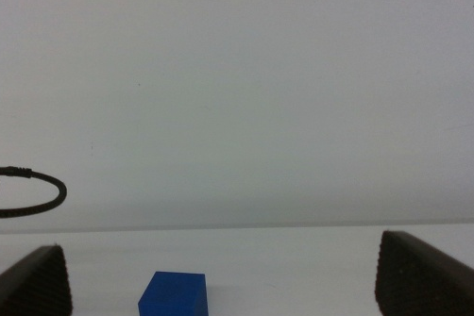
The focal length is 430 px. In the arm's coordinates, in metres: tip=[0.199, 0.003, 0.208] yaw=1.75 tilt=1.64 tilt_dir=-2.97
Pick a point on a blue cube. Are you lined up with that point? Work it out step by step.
Blue cube: at (174, 303)
Going straight down, the gripper lands: below the picture
Gap right in the picture ≈ -0.043 m
Gap up in the picture ≈ 0.224 m
Picture right, in the arm's axes = (cos(yaw), sin(yaw)) = (cos(1.75), sin(1.75)) = (-0.178, 0.984)
Picture up, in the arm's axes = (-sin(yaw), cos(yaw)) = (-0.984, -0.178)
Move = gap right × picture right + gap up × picture up = -0.043 × (-0.178, 0.984) + 0.224 × (-0.984, -0.178) = (-0.213, -0.082) m
New position = tip + move = (0.199, 0.003) + (-0.213, -0.082) = (-0.014, -0.079) m
Length of the move = √((-0.213)² + (-0.082)²) = 0.228 m
Lined up (within 0.02 m)? 0.228 ≥ 0.02, so no
